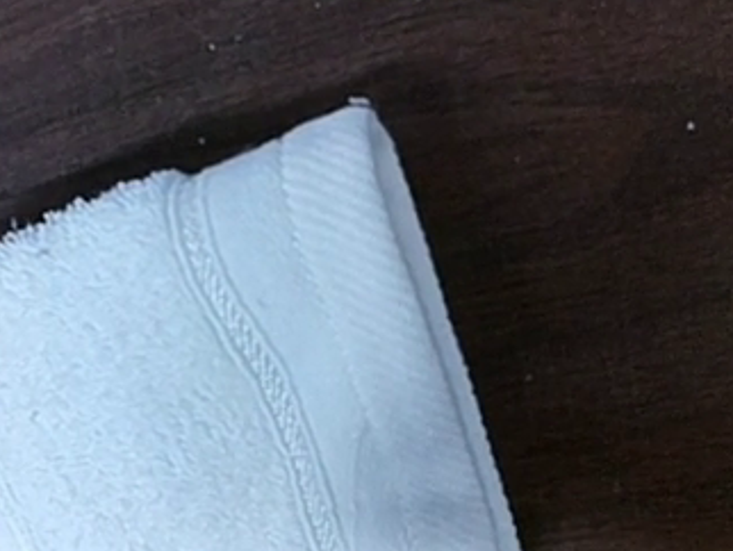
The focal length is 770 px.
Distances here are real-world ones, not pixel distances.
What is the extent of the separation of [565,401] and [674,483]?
0.02 m

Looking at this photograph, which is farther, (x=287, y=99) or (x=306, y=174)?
(x=287, y=99)

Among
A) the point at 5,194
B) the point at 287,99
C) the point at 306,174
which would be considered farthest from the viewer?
the point at 5,194

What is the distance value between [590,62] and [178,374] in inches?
3.11

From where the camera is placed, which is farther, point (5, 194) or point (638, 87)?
point (5, 194)

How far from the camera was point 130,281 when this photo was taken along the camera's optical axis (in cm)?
11.7

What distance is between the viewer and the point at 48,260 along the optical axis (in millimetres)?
123

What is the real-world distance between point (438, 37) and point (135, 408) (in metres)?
0.08

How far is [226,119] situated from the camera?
0.424 feet

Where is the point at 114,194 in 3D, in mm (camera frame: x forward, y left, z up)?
(119, 40, 13)

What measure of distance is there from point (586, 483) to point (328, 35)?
8.3 cm

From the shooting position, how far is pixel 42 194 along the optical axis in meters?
0.14

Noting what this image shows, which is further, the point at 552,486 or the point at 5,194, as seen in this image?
the point at 5,194

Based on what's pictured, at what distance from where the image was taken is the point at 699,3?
10.3cm

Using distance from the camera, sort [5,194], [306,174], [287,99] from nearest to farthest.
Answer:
[306,174], [287,99], [5,194]

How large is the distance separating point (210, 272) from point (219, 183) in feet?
0.04

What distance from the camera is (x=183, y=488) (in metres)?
0.12

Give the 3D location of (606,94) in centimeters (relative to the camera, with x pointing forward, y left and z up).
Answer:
(10.9, -3.6, 2.7)

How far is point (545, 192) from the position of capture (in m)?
0.11

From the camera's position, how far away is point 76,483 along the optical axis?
0.425ft

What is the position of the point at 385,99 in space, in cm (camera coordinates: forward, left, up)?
(12.0, -0.3, 2.8)

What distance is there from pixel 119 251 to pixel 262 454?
0.127 ft

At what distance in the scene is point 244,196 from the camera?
0.11 m
